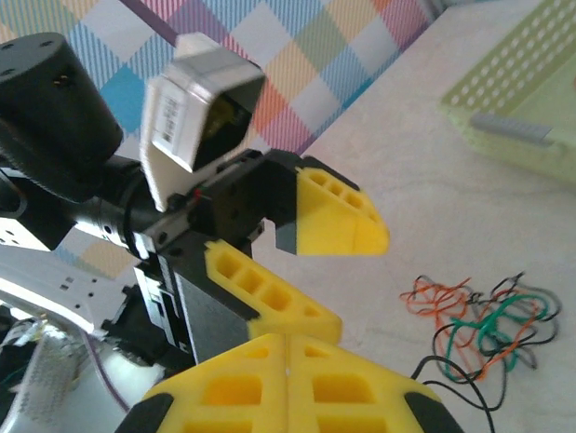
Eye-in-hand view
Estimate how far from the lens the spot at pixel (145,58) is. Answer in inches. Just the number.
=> 25.0
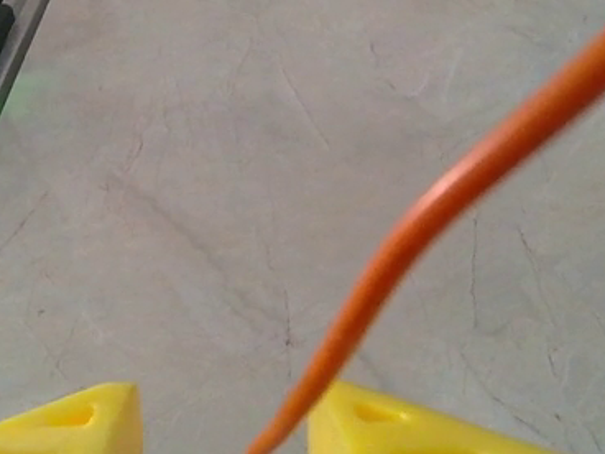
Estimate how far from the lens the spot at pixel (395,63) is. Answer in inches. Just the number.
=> 14.2
